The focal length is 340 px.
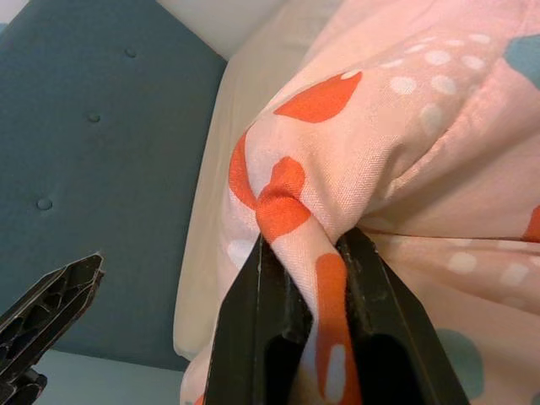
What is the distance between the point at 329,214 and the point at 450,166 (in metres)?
0.039

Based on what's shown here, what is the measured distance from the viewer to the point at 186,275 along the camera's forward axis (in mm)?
707

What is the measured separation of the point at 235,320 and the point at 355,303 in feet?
0.074

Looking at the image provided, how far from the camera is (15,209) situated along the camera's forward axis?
57.8 cm

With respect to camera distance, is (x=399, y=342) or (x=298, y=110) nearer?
(x=399, y=342)

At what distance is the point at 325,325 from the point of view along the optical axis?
0.061 m

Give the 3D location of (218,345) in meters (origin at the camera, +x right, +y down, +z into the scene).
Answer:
(-0.009, 0.026, 0.060)

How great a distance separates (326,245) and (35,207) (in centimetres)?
67.9

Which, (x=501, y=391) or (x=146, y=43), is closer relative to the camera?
(x=501, y=391)

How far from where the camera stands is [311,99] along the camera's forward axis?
0.094 metres

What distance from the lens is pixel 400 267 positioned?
10.5 cm

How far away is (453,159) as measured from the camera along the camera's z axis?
0.087 metres

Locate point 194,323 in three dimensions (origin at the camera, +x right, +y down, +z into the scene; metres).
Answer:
(-0.136, 0.227, 0.616)

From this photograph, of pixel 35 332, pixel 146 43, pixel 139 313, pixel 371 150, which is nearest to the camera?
pixel 371 150

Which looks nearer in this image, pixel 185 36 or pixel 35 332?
pixel 35 332

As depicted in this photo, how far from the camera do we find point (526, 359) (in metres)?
0.083

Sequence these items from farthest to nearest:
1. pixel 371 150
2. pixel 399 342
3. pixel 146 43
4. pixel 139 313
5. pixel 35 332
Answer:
pixel 146 43 → pixel 139 313 → pixel 35 332 → pixel 371 150 → pixel 399 342

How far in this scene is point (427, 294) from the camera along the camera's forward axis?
0.099 m

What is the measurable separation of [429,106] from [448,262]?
0.046 meters

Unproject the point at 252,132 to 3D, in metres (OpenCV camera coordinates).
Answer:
(-0.005, -0.018, 0.095)

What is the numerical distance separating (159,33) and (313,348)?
1022 mm

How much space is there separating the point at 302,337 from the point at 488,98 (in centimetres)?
7.5

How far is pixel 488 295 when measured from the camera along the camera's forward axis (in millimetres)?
94
